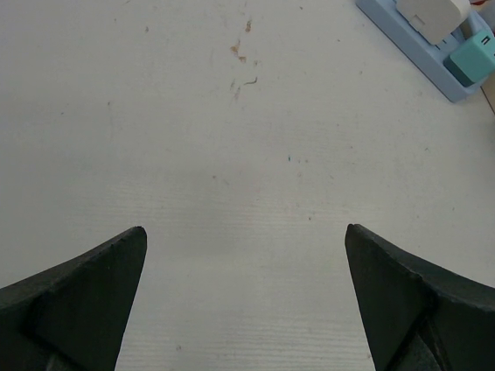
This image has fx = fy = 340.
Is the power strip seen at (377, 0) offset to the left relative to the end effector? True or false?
False.
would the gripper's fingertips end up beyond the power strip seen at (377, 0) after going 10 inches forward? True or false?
False.
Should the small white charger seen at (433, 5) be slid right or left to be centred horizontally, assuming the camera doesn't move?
left
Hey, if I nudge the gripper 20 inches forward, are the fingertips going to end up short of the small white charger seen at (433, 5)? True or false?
False.
